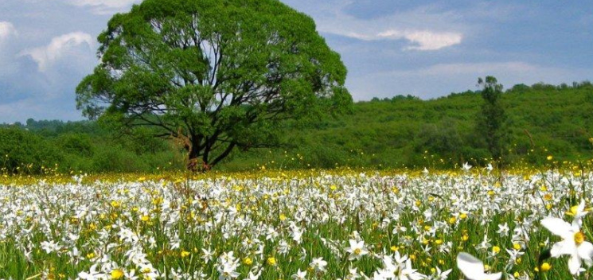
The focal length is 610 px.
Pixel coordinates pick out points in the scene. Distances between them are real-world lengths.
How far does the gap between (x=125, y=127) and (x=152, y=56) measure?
4.37m

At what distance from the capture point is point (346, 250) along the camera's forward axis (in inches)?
128

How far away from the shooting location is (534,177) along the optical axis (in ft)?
21.3

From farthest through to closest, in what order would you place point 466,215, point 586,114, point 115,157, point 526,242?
point 586,114, point 115,157, point 466,215, point 526,242

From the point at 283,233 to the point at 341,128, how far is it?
220ft

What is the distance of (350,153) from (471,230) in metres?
30.6

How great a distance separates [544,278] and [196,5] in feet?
98.2

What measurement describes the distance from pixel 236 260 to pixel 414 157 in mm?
36115

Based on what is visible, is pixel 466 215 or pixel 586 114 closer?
pixel 466 215

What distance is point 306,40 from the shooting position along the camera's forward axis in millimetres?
33064

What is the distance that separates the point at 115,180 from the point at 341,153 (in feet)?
52.7

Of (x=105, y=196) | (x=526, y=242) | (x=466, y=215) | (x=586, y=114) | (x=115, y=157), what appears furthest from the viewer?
(x=586, y=114)

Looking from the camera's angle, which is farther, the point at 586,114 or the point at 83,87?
the point at 586,114

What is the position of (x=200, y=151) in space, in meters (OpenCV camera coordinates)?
(-5.64, 0.68, 36.18)

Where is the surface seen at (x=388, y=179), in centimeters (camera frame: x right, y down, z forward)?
(158, 68, 1063)

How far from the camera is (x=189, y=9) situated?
32.0m

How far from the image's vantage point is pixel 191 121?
3053 centimetres

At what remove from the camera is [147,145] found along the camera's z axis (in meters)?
32.2

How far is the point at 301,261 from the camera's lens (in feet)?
16.6

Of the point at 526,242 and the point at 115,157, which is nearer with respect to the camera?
the point at 526,242

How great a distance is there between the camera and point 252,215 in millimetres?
6168

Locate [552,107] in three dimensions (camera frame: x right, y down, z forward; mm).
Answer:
(32303, -4055, 77881)

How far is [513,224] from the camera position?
6.81m
